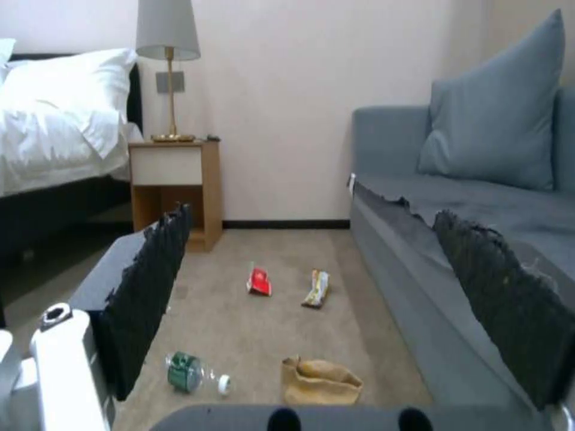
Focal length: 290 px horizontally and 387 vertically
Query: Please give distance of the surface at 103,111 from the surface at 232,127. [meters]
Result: 0.74
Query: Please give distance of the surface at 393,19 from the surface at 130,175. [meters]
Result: 1.65
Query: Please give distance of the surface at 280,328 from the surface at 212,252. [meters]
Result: 0.73
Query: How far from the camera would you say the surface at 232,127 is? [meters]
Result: 1.87
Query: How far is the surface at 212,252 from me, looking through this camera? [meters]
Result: 1.57
